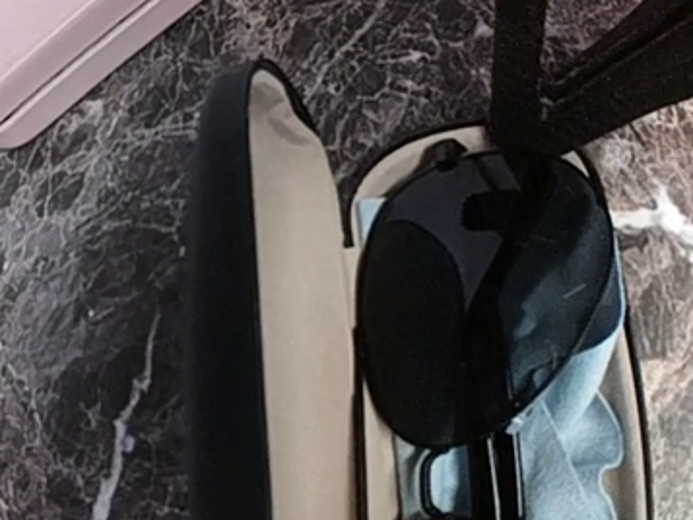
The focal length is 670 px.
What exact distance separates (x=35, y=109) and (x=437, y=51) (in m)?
0.123

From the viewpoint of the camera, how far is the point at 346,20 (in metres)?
0.187

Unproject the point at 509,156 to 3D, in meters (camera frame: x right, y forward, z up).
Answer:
(0.037, 0.147, 0.023)

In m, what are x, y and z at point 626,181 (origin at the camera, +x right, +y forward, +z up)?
(0.072, 0.160, 0.019)

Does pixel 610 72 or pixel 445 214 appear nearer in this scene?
pixel 610 72

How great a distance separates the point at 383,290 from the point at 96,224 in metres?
0.094

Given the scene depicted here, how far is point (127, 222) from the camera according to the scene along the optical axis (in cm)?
18.5

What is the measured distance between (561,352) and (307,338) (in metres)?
0.051

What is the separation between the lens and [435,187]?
14.9 cm

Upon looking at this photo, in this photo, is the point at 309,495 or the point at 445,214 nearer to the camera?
the point at 309,495

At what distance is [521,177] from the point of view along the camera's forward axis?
0.145m

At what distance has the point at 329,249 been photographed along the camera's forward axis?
14.2 centimetres

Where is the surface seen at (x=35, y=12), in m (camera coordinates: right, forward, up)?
(-0.092, 0.176, 0.076)

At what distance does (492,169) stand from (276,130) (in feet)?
0.170

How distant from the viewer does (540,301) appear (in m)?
0.134

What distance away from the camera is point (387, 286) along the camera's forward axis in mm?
145

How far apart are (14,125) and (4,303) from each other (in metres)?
0.057

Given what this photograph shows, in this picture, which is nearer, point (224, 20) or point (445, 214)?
point (445, 214)

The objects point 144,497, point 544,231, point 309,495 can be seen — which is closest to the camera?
point 309,495

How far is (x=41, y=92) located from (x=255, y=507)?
0.154m

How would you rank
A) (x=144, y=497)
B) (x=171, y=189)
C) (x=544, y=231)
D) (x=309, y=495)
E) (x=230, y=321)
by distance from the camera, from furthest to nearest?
(x=171, y=189) > (x=144, y=497) > (x=544, y=231) > (x=309, y=495) > (x=230, y=321)

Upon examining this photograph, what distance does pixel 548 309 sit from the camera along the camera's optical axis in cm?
13.3

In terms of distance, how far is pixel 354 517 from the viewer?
129 millimetres
